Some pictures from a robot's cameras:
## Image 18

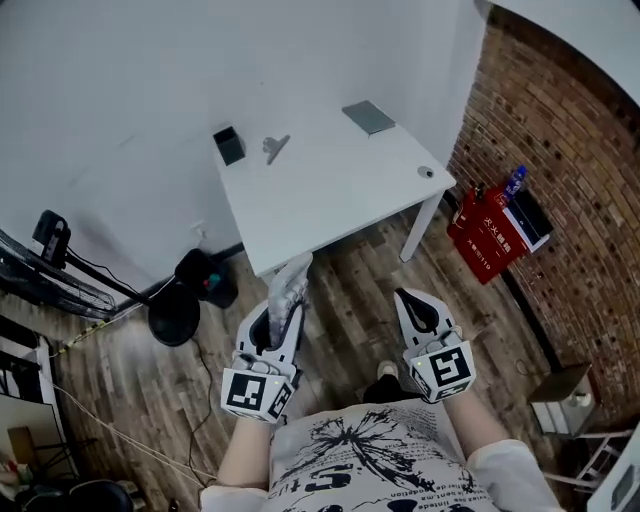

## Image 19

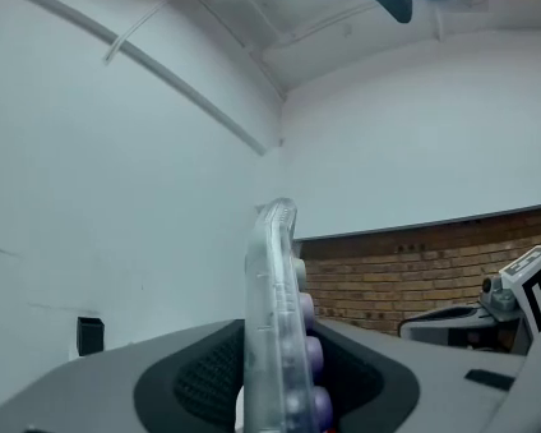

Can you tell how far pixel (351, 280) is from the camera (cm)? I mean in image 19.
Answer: 127.9cm
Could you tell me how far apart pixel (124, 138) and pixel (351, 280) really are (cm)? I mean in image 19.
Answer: 162.9cm
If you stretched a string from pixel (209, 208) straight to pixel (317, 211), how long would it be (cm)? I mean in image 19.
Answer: 77.6cm
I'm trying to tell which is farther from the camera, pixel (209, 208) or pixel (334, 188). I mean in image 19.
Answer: pixel (334, 188)
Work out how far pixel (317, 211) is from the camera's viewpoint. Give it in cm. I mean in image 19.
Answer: 143.6cm
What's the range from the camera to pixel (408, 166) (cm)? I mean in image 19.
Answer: 113.4cm
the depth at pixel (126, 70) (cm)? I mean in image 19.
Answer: 80.2cm
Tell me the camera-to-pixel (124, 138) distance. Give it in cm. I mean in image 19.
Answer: 79.7cm
